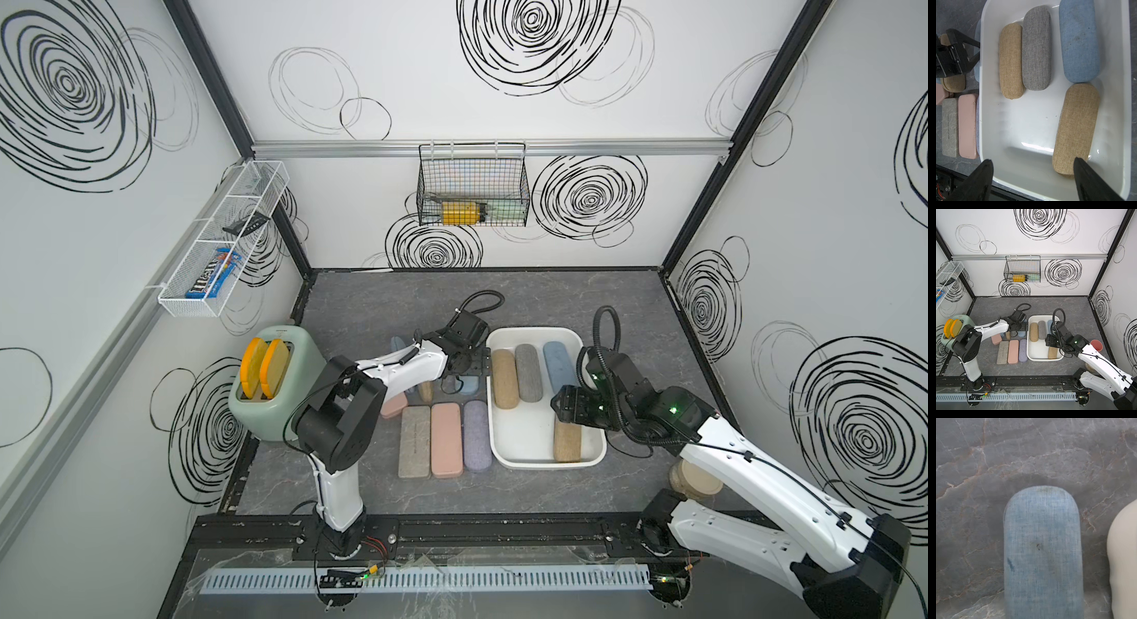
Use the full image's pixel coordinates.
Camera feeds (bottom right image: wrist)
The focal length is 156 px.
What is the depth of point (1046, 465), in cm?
14.9
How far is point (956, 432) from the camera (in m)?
0.14
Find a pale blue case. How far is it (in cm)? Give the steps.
Location: (1041, 557)
Opposite edges: (1004, 584), (1083, 581)
Size in pixels = √((1083 − 1004)² + (584 − 581)²) = 79 px
Actual size ≈ 5.7 cm
Depth = focal length × actual size ÷ size in pixels = 156 × 5.7 ÷ 79 = 11.3 cm
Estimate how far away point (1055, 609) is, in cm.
10.9
